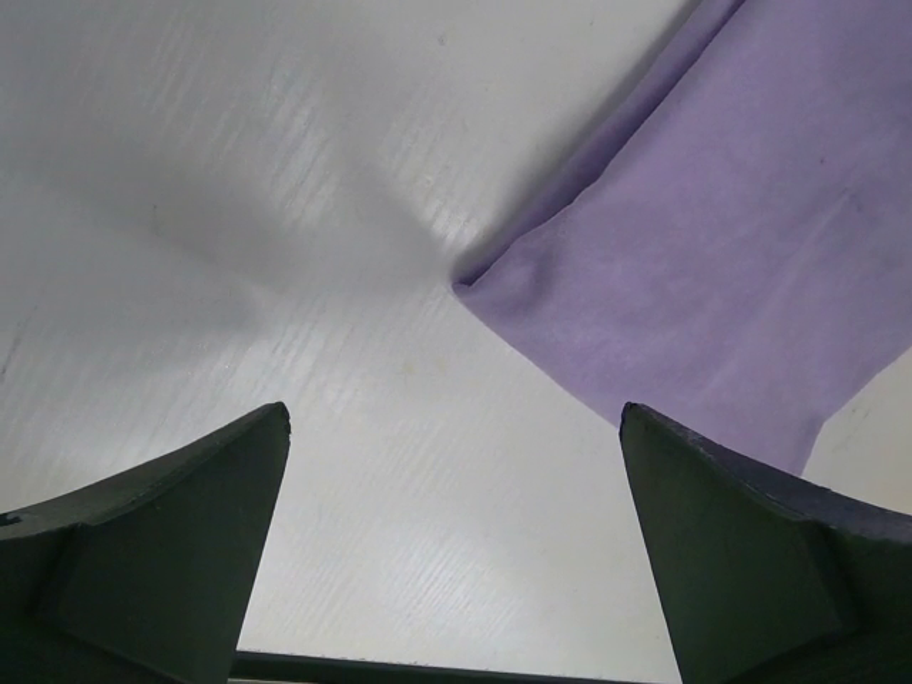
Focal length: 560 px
Prompt: What distance along the pointing axis separates the jaws from the lavender cloth located at <707, 271>, in inches? A rough figure will do. Don't use digits.
Response: three inches

Prompt: Does reaching the lavender cloth located at <707, 271> mean moving the hand left or right?
Response: right

